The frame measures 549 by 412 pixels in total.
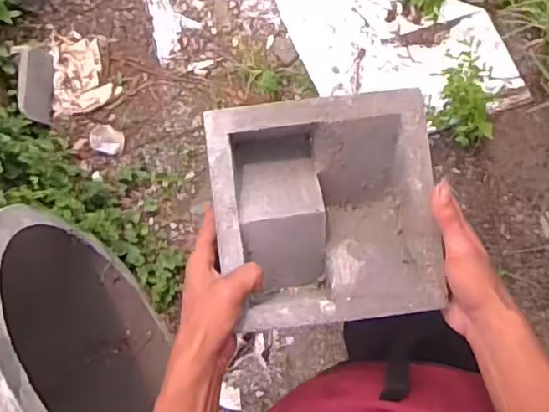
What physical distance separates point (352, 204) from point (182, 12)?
123.3cm

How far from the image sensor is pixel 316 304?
523 millimetres

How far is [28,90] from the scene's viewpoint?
1.59 metres

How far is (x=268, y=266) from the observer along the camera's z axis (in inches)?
22.33

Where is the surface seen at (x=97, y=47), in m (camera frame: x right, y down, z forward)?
(-0.498, -0.446, 1.667)

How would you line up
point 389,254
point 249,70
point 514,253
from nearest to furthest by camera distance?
point 389,254 → point 514,253 → point 249,70

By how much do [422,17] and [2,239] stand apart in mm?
1164

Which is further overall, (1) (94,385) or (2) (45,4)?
(2) (45,4)

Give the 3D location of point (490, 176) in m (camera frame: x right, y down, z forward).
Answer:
(0.550, -0.075, 1.478)

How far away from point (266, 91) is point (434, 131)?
459 millimetres

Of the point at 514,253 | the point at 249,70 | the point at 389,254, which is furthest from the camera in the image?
the point at 249,70

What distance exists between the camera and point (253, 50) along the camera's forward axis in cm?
161.5

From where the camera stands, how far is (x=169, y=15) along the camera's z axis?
1.65 metres

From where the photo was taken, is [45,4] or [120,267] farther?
[45,4]

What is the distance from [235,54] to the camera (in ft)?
5.32

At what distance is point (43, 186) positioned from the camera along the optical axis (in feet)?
4.44

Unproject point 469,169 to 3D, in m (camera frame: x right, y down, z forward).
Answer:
(0.498, -0.093, 1.491)

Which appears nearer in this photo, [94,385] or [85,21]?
[94,385]

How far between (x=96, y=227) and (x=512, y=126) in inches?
42.53

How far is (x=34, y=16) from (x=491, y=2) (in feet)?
4.14

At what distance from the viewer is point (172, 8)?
1647 mm

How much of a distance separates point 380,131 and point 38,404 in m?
0.70

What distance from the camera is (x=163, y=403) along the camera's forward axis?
1.634ft
